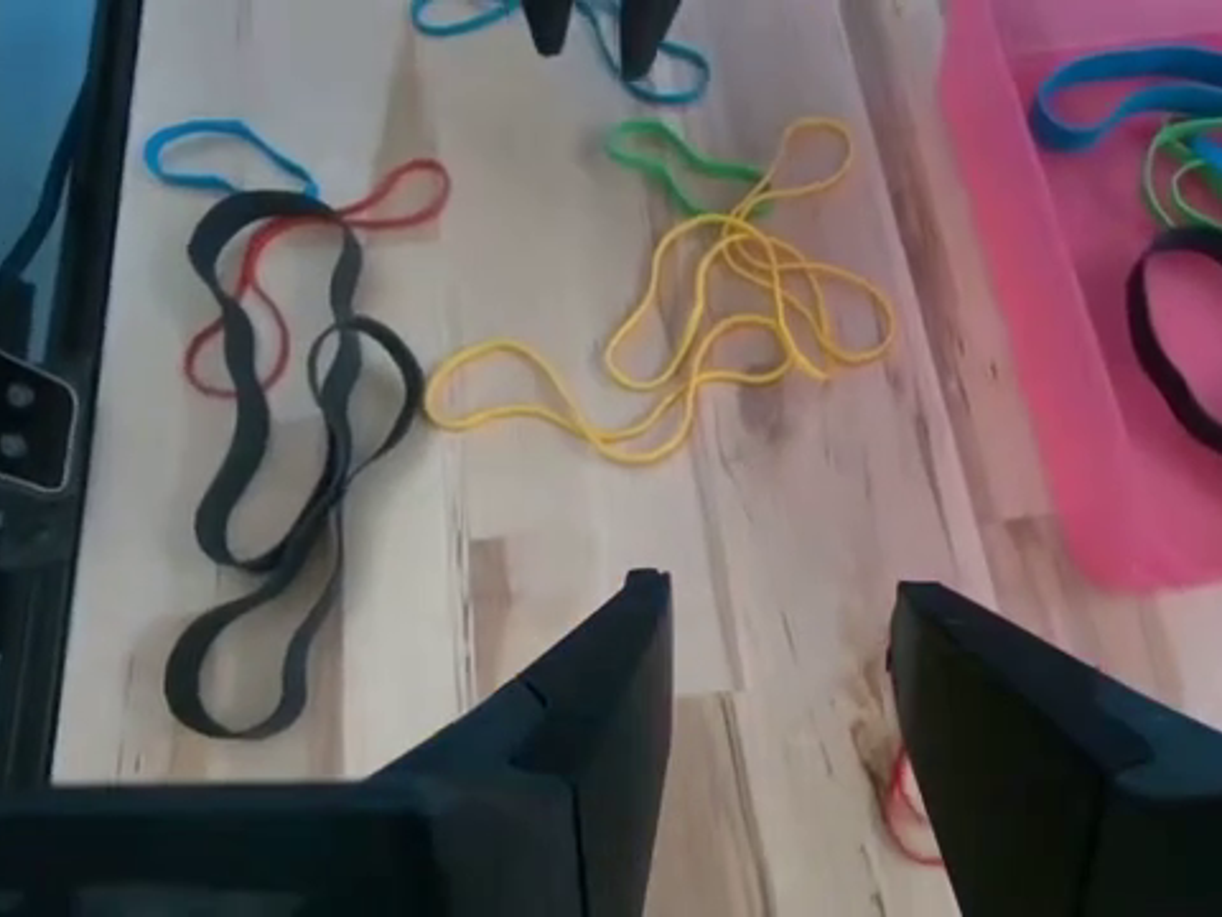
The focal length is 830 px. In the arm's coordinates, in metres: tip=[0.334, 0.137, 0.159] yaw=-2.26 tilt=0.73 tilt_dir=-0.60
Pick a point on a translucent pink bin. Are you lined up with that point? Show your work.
Translucent pink bin: at (1174, 523)
Spot straight below the gripper: (787, 707)
Offset right in the image ≈ 0.134 m
Offset up in the image ≈ 0.061 m
Image right, in the arm's axes = (cos(yaw), sin(yaw)) = (cos(-2.26), sin(-2.26)) = (-0.636, -0.772)
Image up, in the arm's axes = (-sin(yaw), cos(yaw)) = (0.772, -0.636)
Move = offset right × image right + offset up × image up = 0.134 × (-0.636, -0.772) + 0.061 × (0.772, -0.636) = (-0.038, -0.142) m
New position = tip + move = (0.334, 0.137) + (-0.038, -0.142) = (0.296, -0.005) m
Length of the move = √((-0.038)² + (-0.142)²) = 0.147 m
Lined up (within 0.02 m)? 0.147 ≥ 0.02, so no
